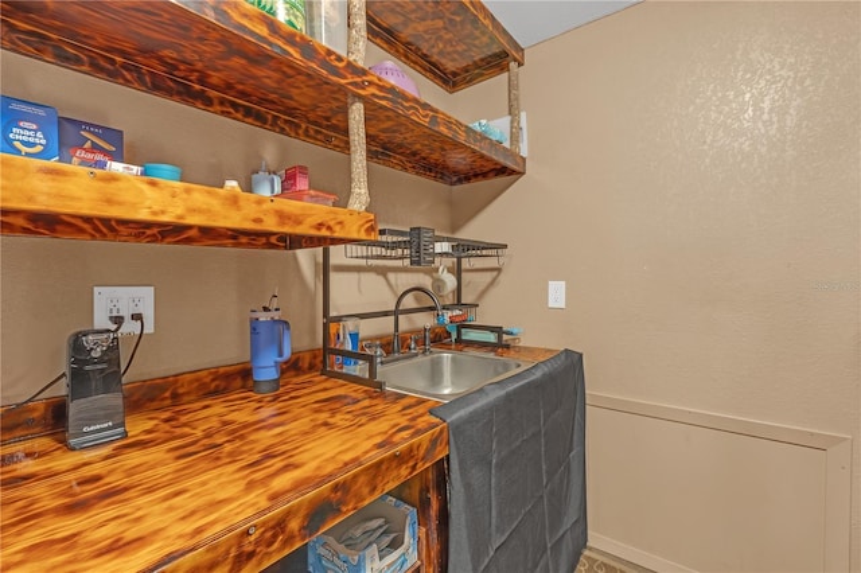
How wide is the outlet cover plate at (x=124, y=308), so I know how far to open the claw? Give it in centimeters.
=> 10.2 cm
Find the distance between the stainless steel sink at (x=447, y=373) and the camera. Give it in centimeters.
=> 150.3 cm
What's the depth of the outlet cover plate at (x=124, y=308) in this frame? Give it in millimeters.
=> 911 mm
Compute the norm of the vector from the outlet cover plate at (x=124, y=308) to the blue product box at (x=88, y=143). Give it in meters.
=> 0.331 m
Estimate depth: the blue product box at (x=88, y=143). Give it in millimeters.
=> 833 mm
